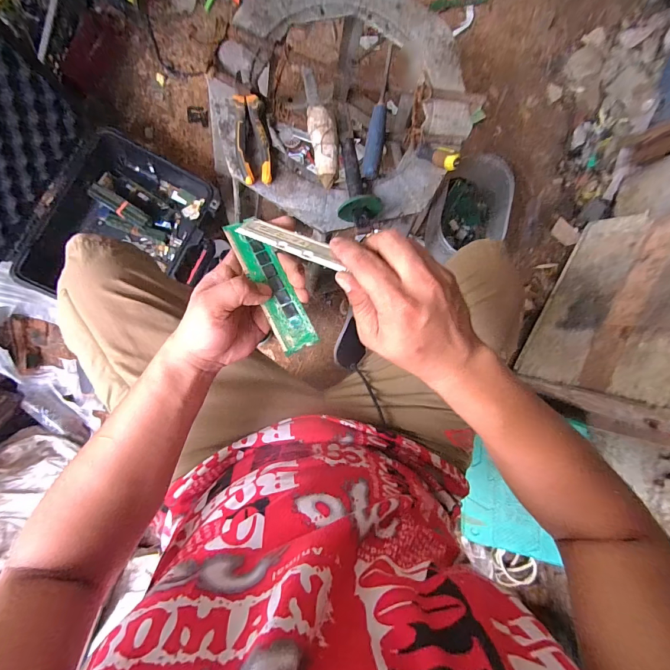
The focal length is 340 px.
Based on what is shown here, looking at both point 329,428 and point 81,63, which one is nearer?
point 329,428

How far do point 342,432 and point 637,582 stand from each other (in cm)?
25.0

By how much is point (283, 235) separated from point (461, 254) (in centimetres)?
29.4

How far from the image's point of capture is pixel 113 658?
17.5cm

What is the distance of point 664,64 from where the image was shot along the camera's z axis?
0.99 metres

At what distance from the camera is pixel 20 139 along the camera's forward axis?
614 millimetres

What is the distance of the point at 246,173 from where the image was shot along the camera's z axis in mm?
496

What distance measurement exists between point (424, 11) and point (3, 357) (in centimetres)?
105.1

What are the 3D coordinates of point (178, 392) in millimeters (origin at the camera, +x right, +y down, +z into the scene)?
(-136, 50, 297)

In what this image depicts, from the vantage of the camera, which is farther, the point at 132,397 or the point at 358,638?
the point at 132,397

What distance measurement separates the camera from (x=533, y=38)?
0.96 metres

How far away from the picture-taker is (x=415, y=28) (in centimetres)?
54.6

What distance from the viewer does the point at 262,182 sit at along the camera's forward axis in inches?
20.00

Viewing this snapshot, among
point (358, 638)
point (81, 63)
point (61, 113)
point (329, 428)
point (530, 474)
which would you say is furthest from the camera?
point (81, 63)

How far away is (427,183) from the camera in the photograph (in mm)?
542

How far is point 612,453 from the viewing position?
77.2 cm

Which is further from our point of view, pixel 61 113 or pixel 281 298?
pixel 61 113

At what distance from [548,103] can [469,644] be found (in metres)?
1.25

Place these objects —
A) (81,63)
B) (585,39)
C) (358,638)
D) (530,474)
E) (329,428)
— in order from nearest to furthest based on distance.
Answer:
1. (358,638)
2. (530,474)
3. (329,428)
4. (81,63)
5. (585,39)

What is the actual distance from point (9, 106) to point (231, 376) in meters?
0.65

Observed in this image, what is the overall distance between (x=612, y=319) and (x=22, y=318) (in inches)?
51.49

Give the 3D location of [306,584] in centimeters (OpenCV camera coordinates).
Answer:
(-1.7, 14.8, 20.2)

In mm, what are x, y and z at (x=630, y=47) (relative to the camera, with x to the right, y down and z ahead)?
(892, -868, 1029)
